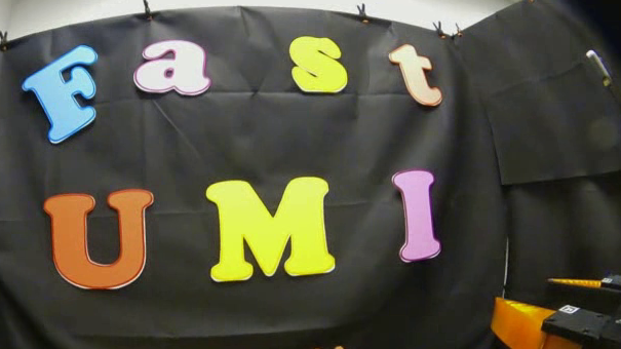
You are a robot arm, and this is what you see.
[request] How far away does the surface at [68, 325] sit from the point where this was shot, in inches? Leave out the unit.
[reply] 23
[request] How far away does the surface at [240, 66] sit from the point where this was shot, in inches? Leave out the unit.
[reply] 35
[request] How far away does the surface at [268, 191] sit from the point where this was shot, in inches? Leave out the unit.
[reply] 33
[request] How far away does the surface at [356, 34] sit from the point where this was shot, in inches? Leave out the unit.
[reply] 42
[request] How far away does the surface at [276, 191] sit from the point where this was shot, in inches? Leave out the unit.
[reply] 34
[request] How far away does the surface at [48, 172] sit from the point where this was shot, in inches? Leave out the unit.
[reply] 27
